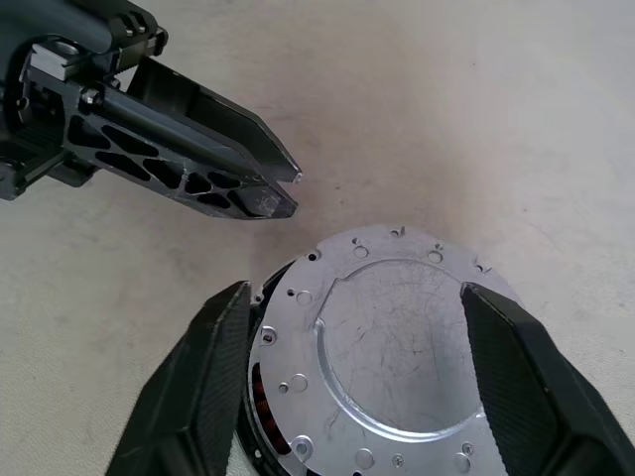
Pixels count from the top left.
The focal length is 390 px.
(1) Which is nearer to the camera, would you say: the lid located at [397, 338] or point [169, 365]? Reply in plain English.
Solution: Point [169, 365], by the look of it.
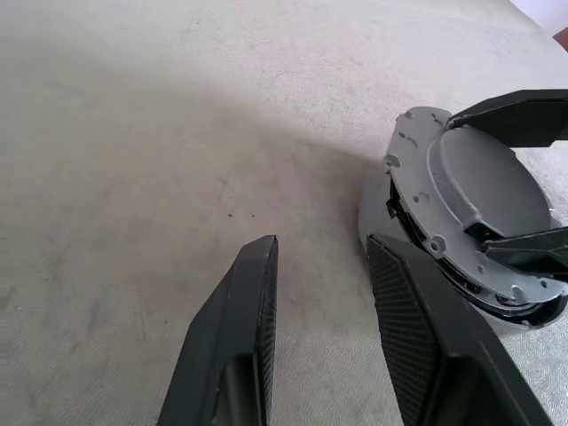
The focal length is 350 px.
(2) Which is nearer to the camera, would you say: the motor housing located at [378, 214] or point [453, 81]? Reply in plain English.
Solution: The motor housing located at [378, 214], by the look of it.
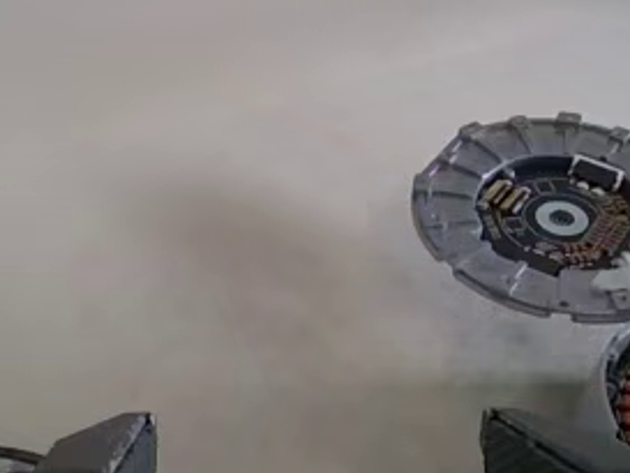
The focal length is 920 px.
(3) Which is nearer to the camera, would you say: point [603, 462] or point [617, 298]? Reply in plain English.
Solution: Point [603, 462], by the look of it.
